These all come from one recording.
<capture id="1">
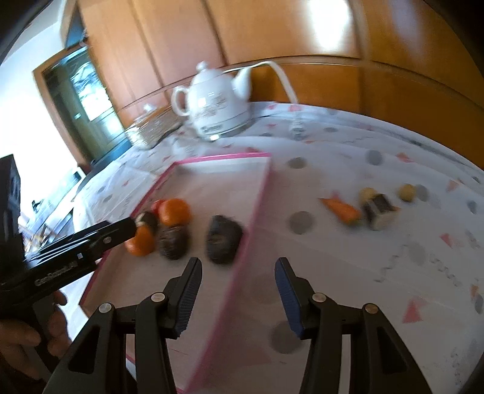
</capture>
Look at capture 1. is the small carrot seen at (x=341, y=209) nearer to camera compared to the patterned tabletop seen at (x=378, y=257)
no
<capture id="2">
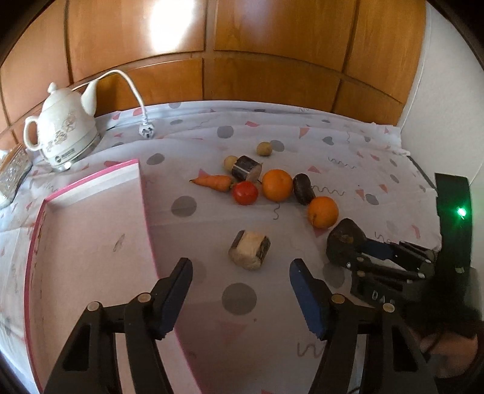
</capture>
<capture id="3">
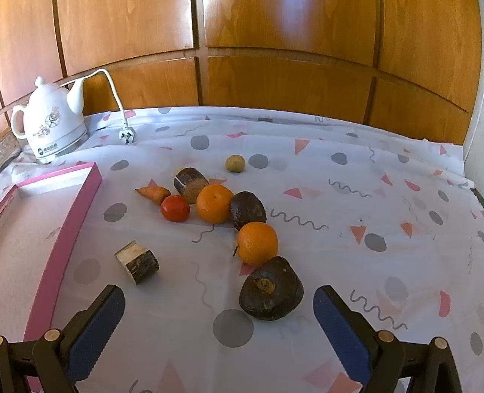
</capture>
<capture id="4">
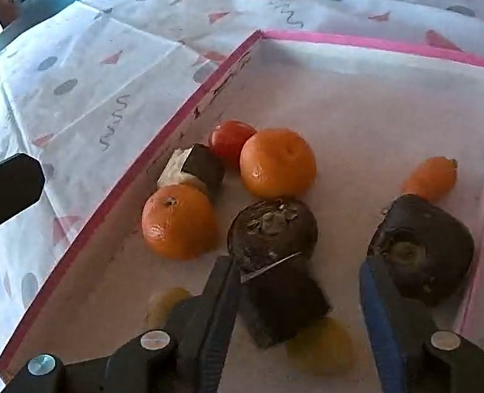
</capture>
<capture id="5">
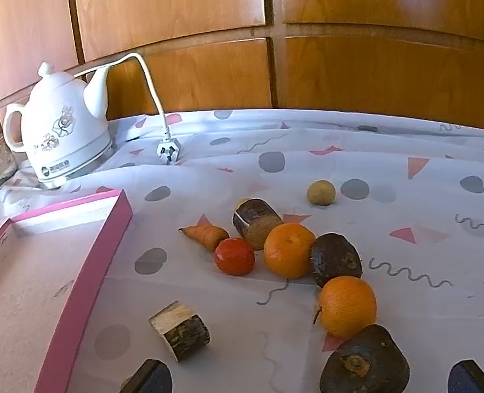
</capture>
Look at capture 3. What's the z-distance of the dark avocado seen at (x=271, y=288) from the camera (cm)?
15.5 cm
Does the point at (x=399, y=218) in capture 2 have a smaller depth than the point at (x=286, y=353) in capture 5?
no
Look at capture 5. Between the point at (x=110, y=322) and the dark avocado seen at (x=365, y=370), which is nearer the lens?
the dark avocado seen at (x=365, y=370)
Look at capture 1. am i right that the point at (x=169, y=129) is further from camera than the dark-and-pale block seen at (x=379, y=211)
yes
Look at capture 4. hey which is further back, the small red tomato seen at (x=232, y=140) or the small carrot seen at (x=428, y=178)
the small red tomato
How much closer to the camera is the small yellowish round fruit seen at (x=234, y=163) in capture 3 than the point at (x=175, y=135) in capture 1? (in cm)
22.9 cm
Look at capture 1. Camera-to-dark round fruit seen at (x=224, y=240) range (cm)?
17.5 cm
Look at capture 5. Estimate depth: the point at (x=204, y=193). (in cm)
35.7 cm
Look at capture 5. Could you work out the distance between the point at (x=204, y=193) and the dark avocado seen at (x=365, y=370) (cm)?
25.2 cm
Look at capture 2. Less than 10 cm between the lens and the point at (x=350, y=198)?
no
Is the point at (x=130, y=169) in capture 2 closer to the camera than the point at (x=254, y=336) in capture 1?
no
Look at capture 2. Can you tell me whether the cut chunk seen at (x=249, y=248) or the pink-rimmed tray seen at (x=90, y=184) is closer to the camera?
the cut chunk
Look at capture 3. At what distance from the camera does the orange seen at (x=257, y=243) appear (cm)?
18.4 cm
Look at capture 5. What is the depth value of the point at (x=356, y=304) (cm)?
17.7 cm
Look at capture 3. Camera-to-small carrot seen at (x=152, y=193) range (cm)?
25.2 cm
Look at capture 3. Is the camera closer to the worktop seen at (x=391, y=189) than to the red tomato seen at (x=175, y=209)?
no
